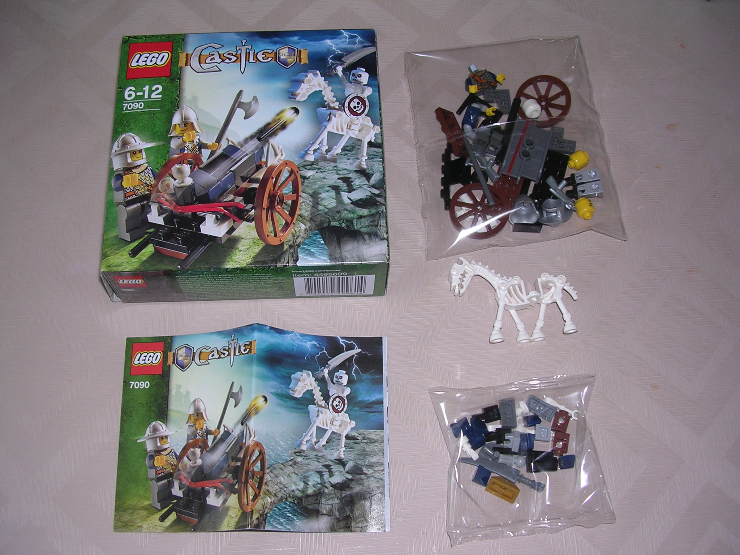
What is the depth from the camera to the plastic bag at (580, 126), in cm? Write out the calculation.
Edge pixels: (504, 41), (527, 244)
True span parallel to the image plane ≈ 11.9 cm
Apparent span = sqrt((527 - 504)^2 + (244 - 41)^2) = 204 px
Focal length ≈ 810 px
Distance from the camera = focal length * true span / apparent span = 810 * 11.9 / 204 = 47.2 cm
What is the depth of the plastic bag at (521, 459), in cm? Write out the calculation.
Edge pixels: (447, 513), (608, 492)
True span parallel to the image plane ≈ 8.1 cm
Apparent span = sqrt((608 - 447)^2 + (513 - 492)^2) = 162 px
Distance from the camera = focal length * true span / apparent span = 810 * 8.1 / 162 = 40.5 cm
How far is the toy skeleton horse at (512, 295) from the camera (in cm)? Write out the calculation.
Edge pixels: (449, 276), (577, 299)
True span parallel to the image plane ≈ 7.0 cm
Apparent span = sqrt((577 - 449)^2 + (299 - 276)^2) = 130 px
Distance from the camera = focal length * true span / apparent span = 810 * 7.0 / 130 = 43.6 cm
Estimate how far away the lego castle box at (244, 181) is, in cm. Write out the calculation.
Edge pixels: (108, 169), (383, 169)
True span parallel to the image plane ≈ 15.3 cm
Apparent span = 383 - 108 = 275 px
Distance from the camera = focal length * true span / apparent span = 810 * 15.3 / 275 = 45.1 cm
